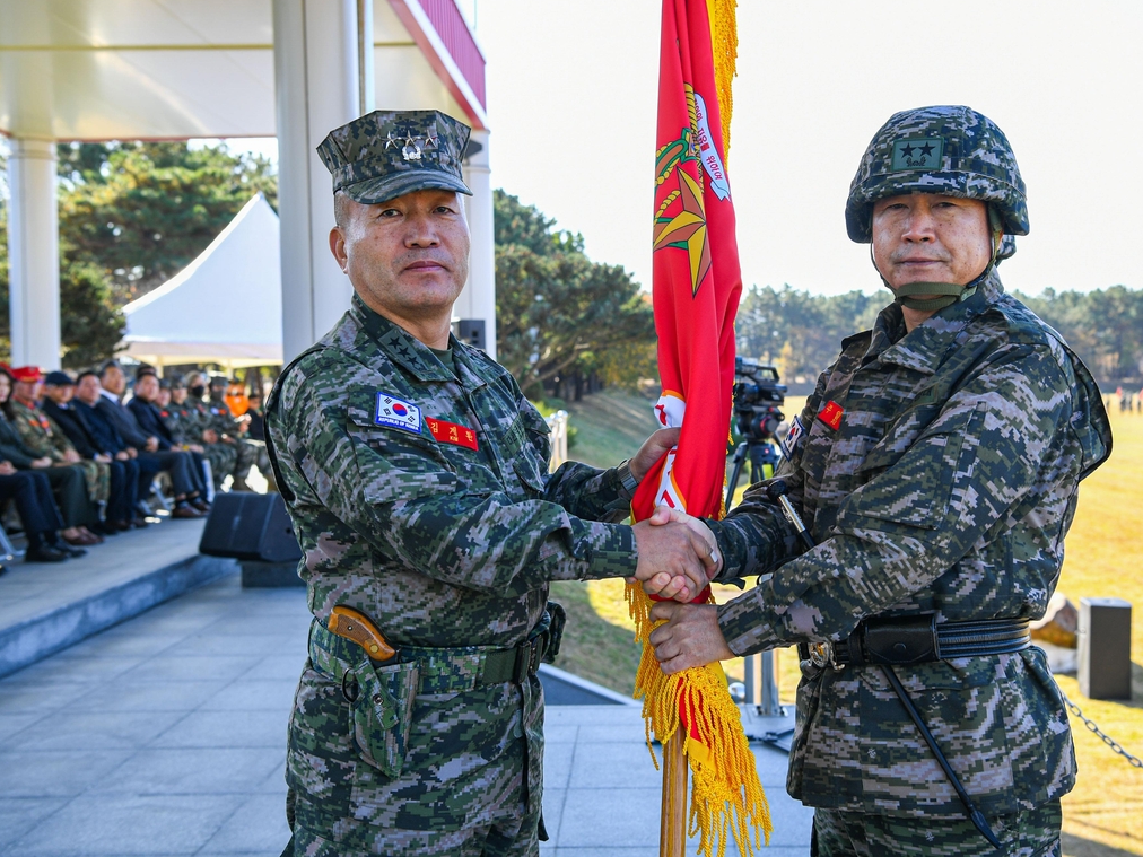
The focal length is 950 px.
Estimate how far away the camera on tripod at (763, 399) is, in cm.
420.3
